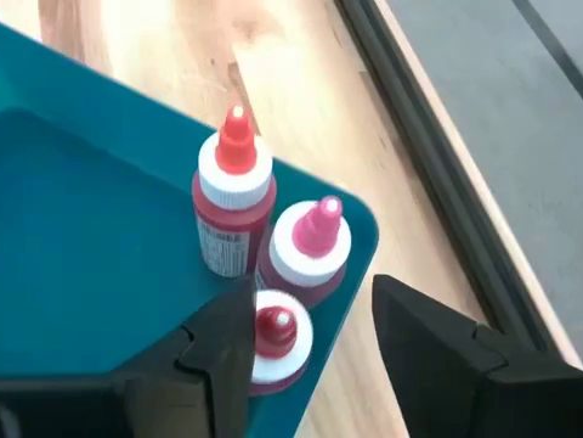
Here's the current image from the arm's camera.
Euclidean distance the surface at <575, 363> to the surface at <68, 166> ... 31 cm
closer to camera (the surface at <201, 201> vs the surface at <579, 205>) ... The surface at <201, 201>
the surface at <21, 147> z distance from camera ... 24 cm
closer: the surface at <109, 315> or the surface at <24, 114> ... The surface at <109, 315>
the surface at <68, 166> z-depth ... 24 cm
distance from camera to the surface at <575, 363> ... 22 cm
